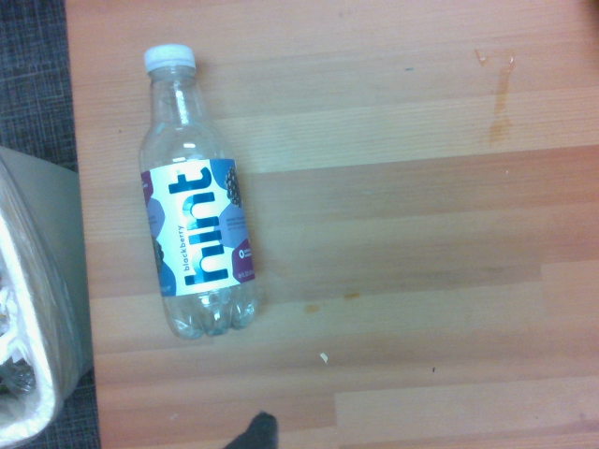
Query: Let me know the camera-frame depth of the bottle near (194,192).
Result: The estimated depth of the bottle near (194,192) from the camera is 14.6 inches.
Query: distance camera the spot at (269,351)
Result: Looking through the camera, the spot at (269,351) is about 16.7 inches away.
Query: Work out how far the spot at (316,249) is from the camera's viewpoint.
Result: The scene depth at the spot at (316,249) is 16.7 inches.
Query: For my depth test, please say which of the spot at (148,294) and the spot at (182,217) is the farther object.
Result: Between the spot at (148,294) and the spot at (182,217), the object deeper in the scene is the spot at (148,294).
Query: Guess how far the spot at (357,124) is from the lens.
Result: As far as I can tell, the spot at (357,124) is 16.7 inches from the camera.
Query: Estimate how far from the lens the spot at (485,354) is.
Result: The distance from the camera to the spot at (485,354) is 16.6 inches.
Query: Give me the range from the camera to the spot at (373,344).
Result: From where the picture was taken, the spot at (373,344) is about 16.7 inches away.
